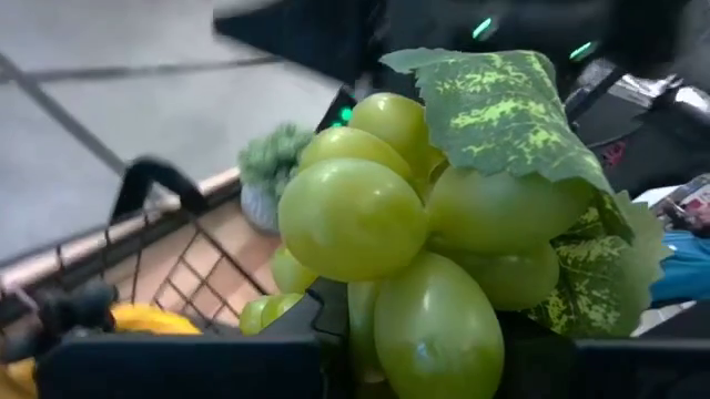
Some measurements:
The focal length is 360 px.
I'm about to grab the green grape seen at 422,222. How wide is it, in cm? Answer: 2.9 centimeters
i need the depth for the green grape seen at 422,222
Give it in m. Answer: 0.068 meters
